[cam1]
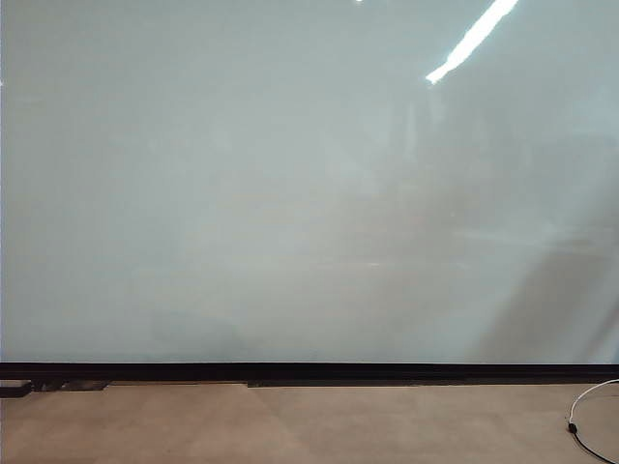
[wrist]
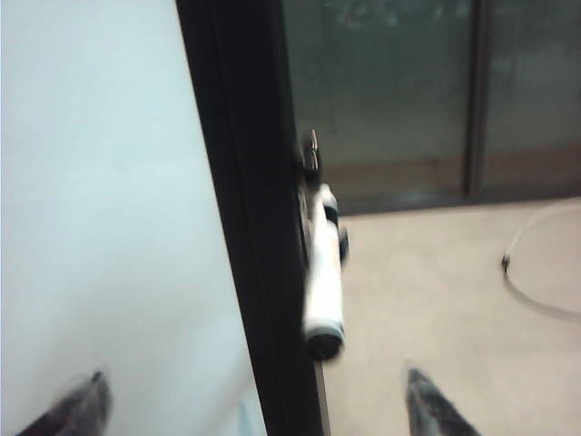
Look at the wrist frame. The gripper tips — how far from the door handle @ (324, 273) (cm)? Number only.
8.8
